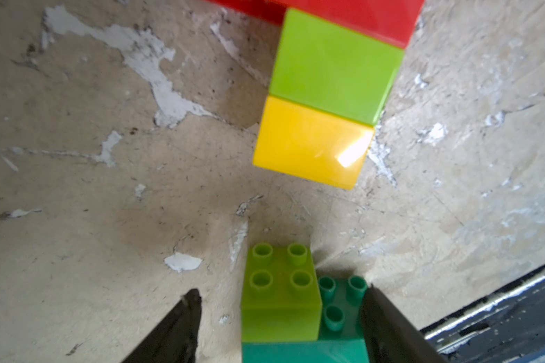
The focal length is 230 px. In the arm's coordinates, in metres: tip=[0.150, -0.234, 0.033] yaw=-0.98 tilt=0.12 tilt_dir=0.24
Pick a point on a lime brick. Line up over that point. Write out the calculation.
Lime brick: at (280, 312)
Spot straight below the gripper: (286, 302)
Gap right in the picture ≈ -0.002 m
Gap up in the picture ≈ 0.002 m
Picture right, in the arm's axes = (cos(yaw), sin(yaw)) = (cos(-0.98), sin(-0.98)) = (0.557, -0.830)
Picture up, in the arm's axes = (-sin(yaw), cos(yaw)) = (0.830, 0.557)
Move = gap right · picture right + gap up · picture up = -0.002 · (0.557, -0.830) + 0.002 · (0.830, 0.557) = (0.001, 0.003) m
New position = tip + move = (0.150, -0.234) + (0.001, 0.003) = (0.151, -0.231) m
Distance to move = √(0.001² + 0.003²) = 0.003 m
Lined up already (within 0.02 m)? 0.003 < 0.02, so yes
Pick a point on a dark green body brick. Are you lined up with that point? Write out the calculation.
Dark green body brick: at (341, 301)
Spot straight below the gripper: (286, 302)
Gap right in the picture ≈ 0.027 m
Gap up in the picture ≈ -0.014 m
Picture right, in the arm's axes = (cos(yaw), sin(yaw)) = (cos(-0.98), sin(-0.98)) = (0.557, -0.830)
Picture up, in the arm's axes = (-sin(yaw), cos(yaw)) = (0.830, 0.557)
Move = gap right · picture right + gap up · picture up = 0.027 · (0.557, -0.830) + (-0.014) · (0.830, 0.557) = (0.003, -0.030) m
New position = tip + move = (0.150, -0.234) + (0.003, -0.030) = (0.153, -0.264) m
Distance to move = √(0.003² + (-0.030)²) = 0.030 m
Lined up (within 0.02 m)? 0.030 ≥ 0.02, so no
